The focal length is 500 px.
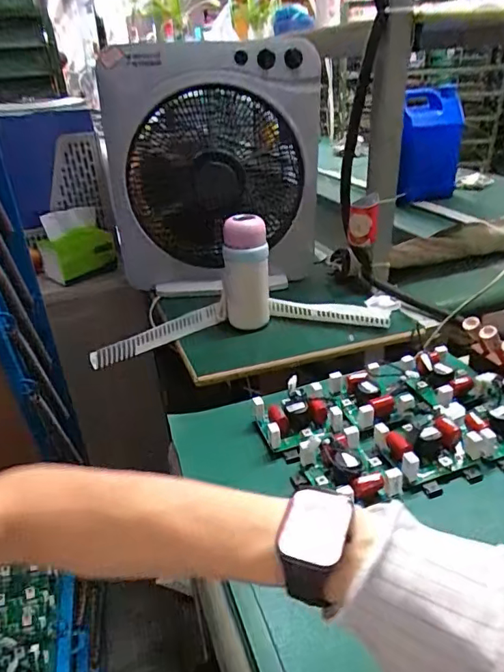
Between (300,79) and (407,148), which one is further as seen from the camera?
(407,148)

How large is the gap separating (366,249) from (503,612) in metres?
0.724

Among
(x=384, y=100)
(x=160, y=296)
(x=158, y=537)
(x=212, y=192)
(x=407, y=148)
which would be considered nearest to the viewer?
(x=158, y=537)

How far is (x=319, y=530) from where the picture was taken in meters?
0.280

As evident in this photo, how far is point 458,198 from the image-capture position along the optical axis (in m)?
1.593

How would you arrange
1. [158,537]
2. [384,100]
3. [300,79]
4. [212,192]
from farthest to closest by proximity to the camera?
1. [212,192]
2. [300,79]
3. [384,100]
4. [158,537]

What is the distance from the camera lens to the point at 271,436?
540mm

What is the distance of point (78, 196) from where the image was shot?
1.214m

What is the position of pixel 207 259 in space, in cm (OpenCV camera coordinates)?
(-9.0, -15.6, 102.1)

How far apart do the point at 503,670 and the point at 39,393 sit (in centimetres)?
81.9

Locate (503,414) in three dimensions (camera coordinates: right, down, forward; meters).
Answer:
(0.269, 0.084, 0.536)

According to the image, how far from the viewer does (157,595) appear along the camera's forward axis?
47.32 inches

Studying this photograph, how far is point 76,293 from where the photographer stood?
1.114m

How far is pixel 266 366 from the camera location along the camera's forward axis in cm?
74.5

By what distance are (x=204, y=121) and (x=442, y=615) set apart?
837 mm

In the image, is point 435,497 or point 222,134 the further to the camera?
point 222,134

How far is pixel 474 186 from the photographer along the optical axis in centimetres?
160.8

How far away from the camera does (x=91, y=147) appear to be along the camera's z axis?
1.154 metres

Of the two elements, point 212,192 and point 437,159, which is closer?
point 212,192

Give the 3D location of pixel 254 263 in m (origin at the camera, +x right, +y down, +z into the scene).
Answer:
(0.004, -0.115, 0.793)

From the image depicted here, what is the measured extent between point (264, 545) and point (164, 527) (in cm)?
6.2

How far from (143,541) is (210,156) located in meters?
0.820

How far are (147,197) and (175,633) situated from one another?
1.013m
